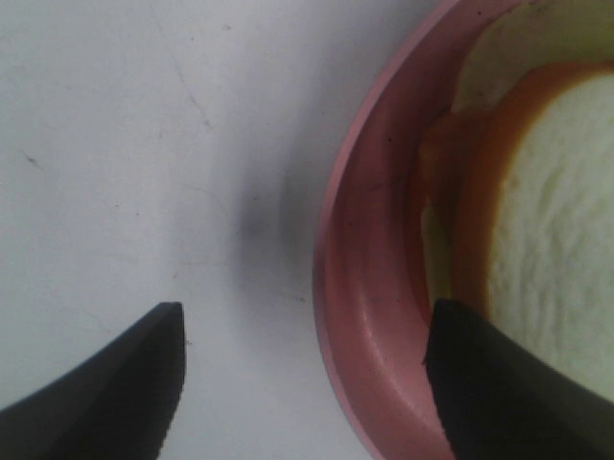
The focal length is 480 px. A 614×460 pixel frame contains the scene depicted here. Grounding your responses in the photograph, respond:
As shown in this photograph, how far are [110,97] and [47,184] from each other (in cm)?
3.7

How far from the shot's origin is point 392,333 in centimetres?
17.4

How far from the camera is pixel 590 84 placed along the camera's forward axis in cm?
11.5

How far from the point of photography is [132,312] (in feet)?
0.575

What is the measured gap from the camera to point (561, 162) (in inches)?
4.65

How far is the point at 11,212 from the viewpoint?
0.545 ft

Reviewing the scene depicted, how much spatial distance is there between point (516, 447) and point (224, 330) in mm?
119

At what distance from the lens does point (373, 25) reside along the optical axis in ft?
0.528

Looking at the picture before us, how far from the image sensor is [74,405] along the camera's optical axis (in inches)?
2.85

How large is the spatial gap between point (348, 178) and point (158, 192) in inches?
2.61

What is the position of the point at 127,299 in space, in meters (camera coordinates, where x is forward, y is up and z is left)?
(0.174, -0.032, 0.065)

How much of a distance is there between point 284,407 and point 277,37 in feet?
0.446

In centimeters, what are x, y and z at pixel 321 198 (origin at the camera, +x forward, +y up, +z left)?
(17.1, 0.5, -0.5)

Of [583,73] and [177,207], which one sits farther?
[177,207]

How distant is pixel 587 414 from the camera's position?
71 mm

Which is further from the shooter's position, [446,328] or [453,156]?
[453,156]

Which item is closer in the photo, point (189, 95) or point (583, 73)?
point (583, 73)
